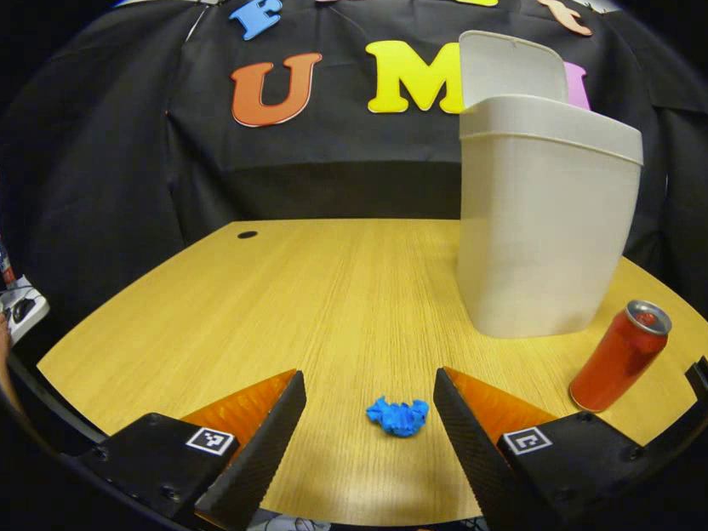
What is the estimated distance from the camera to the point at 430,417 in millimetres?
187

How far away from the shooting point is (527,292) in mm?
234

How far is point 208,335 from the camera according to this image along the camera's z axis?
0.294 meters

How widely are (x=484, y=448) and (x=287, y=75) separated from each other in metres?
0.895

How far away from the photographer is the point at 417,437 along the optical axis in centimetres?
17.0

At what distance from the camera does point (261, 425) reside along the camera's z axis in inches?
3.43

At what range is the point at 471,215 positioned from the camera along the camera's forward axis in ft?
1.011

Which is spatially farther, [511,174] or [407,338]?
[407,338]

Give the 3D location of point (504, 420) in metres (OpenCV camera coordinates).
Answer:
(0.060, 0.073, 0.082)

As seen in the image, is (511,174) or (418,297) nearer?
(511,174)

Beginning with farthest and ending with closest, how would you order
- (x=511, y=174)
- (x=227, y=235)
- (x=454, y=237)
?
1. (x=227, y=235)
2. (x=454, y=237)
3. (x=511, y=174)

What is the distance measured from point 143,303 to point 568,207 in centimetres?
58.5

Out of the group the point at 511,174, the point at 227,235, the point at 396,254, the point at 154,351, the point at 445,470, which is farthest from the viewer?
the point at 227,235

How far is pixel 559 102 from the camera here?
13.5cm

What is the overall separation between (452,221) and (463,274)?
1.222 ft

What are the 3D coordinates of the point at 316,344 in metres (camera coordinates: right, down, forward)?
(-0.041, 0.097, 0.284)

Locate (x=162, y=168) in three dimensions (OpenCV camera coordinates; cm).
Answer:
(-63.9, -36.2, 67.7)

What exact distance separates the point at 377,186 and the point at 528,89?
0.461 meters

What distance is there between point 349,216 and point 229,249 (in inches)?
12.84

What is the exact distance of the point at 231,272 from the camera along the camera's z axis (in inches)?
17.87

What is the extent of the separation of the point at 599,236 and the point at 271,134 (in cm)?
76.4

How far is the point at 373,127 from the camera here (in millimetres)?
619

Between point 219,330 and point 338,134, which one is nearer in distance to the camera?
point 219,330
